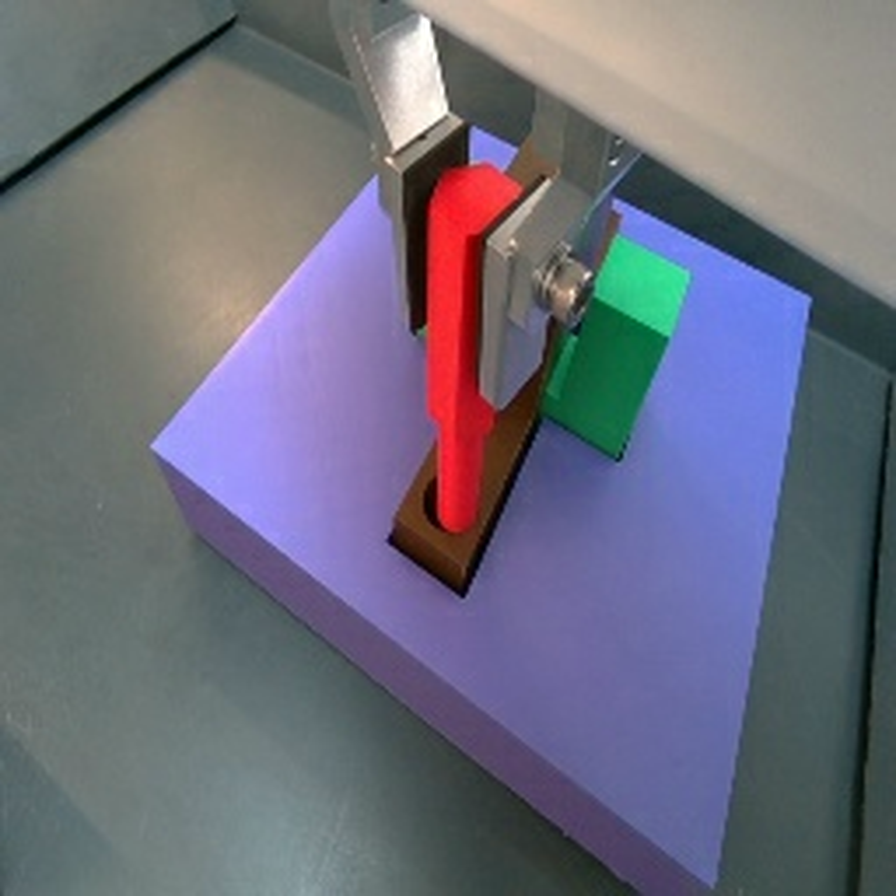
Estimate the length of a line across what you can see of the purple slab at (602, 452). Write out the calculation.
Real size ≈ 24.1 cm
Edge pixels: (403, 701), (749, 270)
Size in pixels = √((749 − 403)² + (701 − 270)²) = 553 px
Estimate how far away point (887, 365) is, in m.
0.340
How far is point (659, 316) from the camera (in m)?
0.190
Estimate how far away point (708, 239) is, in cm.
36.4
